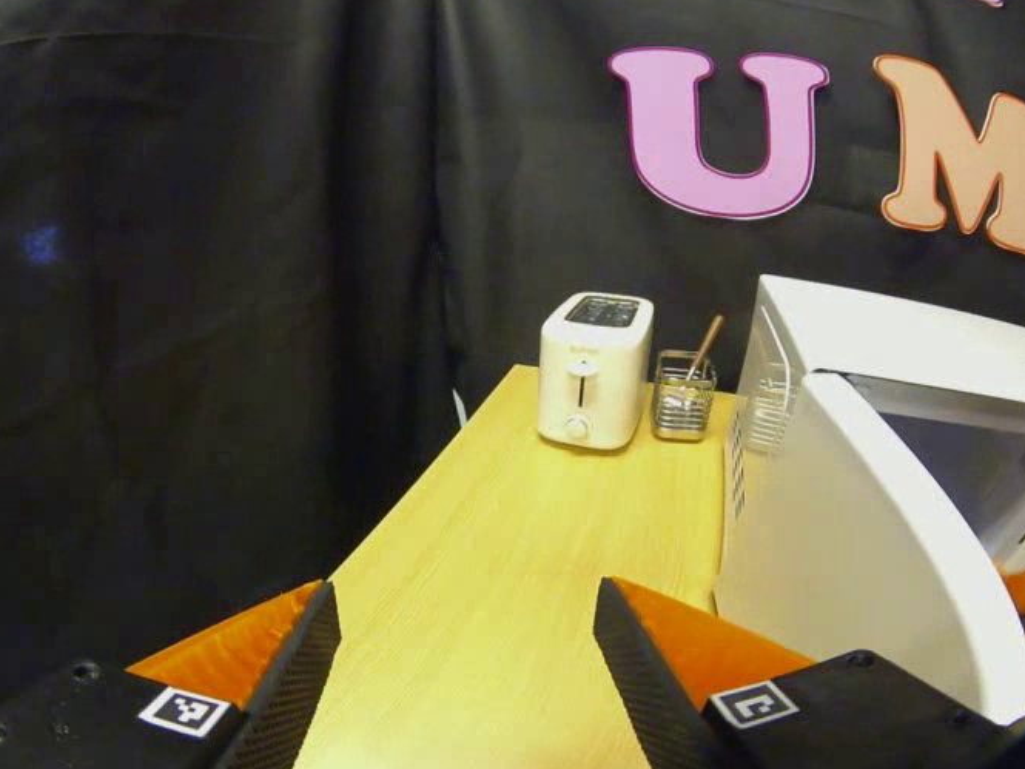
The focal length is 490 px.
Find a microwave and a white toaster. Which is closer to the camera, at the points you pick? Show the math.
Microwave: at (851, 421), depth ≈ 20.4 cm
White toaster: at (597, 329), depth ≈ 54.9 cm
Depths: 20.4 < 54.9
Closer to the camera: microwave
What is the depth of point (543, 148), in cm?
69.5
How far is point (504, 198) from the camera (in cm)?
74.6
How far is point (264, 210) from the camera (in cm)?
46.9
